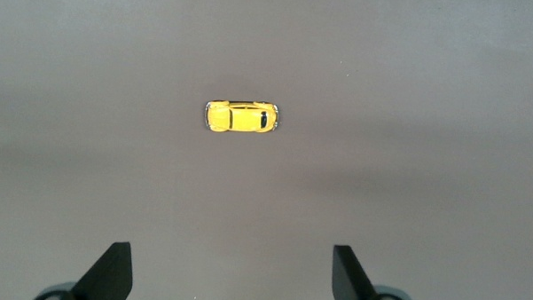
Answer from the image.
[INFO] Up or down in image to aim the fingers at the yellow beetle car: up
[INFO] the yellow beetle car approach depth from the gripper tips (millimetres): 352
